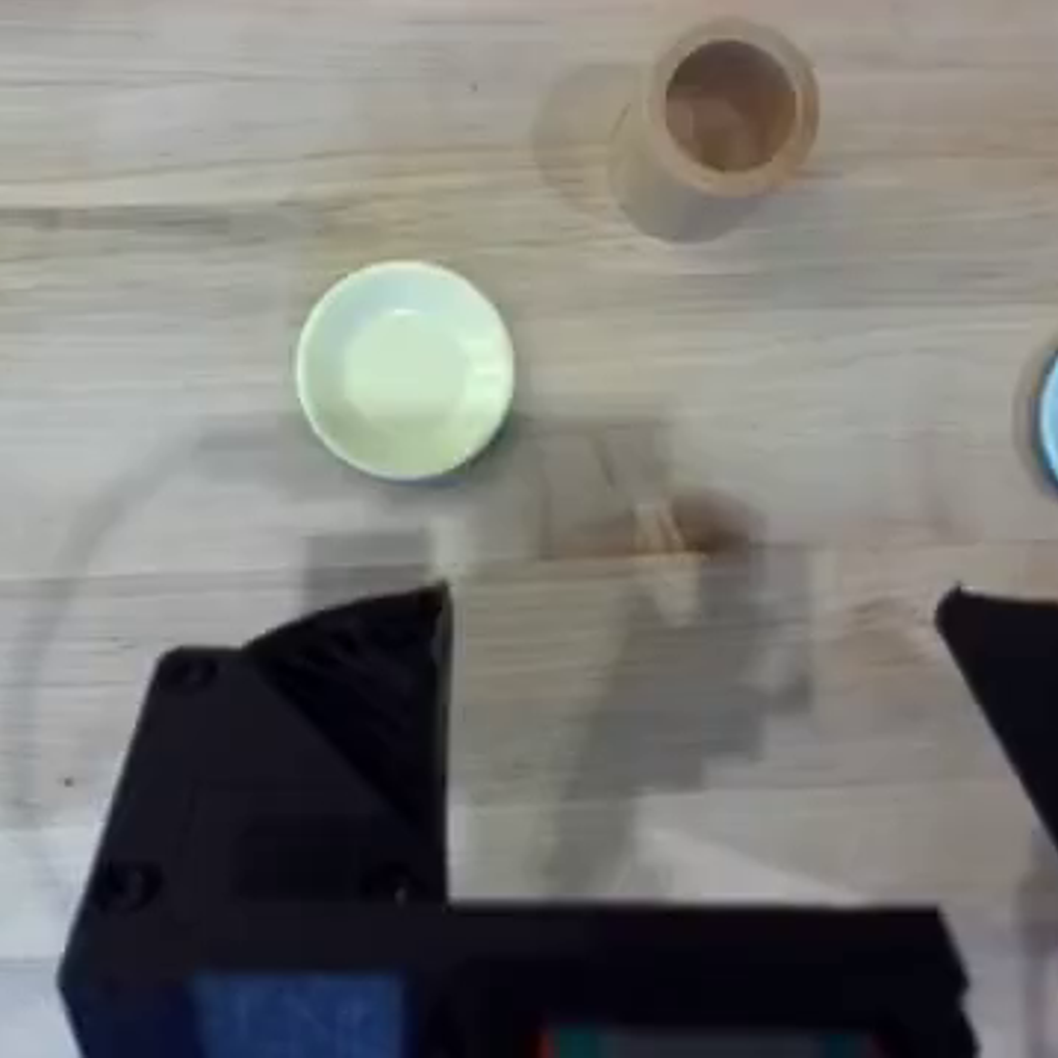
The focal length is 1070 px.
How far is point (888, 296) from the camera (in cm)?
41.1
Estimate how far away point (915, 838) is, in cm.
41.2
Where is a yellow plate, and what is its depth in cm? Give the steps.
Pixel: (402, 349)
Edges: (405, 260), (405, 478)
Size in pixels = 478 − 260 = 218 px
Physical size ≈ 7.9 cm
Distance from the camera = focal length × physical size / size in pixels = 1070 × 7.9 / 218 = 38.8 cm
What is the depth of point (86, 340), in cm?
39.7
